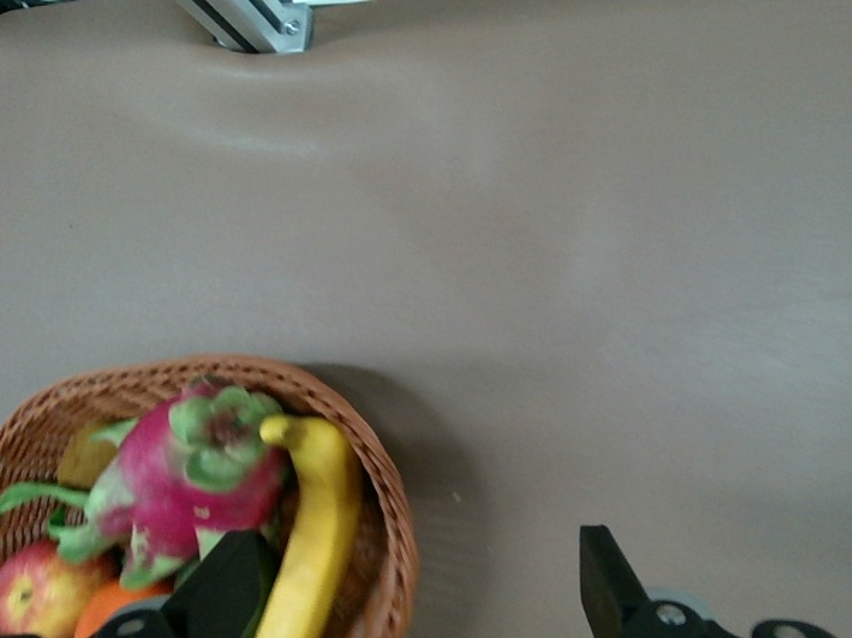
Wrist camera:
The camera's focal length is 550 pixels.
If the long yellow banana near x=328, y=466 and the apple near x=45, y=592 traded places, would the apple near x=45, y=592 then be on the left or right of the long yellow banana near x=328, y=466 in the photo?
=> Right
If someone at the camera is told to take the rightmost of the two, which do they pick, the long yellow banana near x=328, y=466 or the apple near x=45, y=592?
=> The long yellow banana
What sign is the orange near x=110, y=596's horizontal offset from centre if leftward counts as positive, positive or negative?
=> Positive
